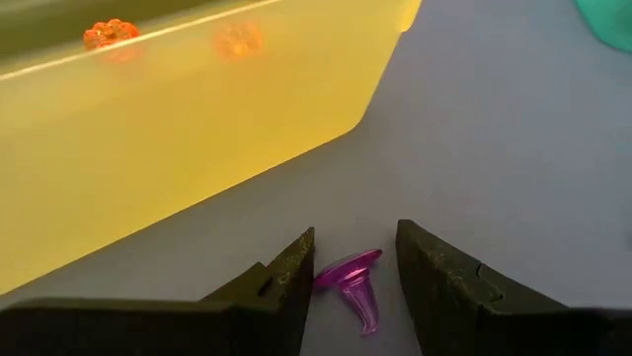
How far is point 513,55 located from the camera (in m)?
0.129

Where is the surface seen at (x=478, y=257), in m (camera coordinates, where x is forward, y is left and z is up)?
(0.088, -0.044, -0.021)

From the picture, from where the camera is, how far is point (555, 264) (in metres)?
0.088

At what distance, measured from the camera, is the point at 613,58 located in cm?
13.1

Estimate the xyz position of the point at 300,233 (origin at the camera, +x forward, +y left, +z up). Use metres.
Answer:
(0.091, 0.005, -0.015)

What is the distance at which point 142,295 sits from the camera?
86 millimetres

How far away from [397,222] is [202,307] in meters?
0.070

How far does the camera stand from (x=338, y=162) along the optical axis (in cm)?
10.3

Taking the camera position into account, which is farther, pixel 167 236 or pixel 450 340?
pixel 167 236

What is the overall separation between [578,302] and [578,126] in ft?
0.204

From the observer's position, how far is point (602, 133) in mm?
110

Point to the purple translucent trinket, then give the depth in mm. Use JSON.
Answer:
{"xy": [356, 282], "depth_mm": 84}

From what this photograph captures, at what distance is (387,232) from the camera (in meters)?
0.093

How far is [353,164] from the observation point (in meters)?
0.102

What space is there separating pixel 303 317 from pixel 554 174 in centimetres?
9.0

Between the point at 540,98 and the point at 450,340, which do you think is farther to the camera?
the point at 540,98

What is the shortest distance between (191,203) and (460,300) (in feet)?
0.253

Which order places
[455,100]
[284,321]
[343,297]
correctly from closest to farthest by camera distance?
[284,321] → [343,297] → [455,100]

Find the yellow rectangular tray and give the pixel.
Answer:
[178,129]
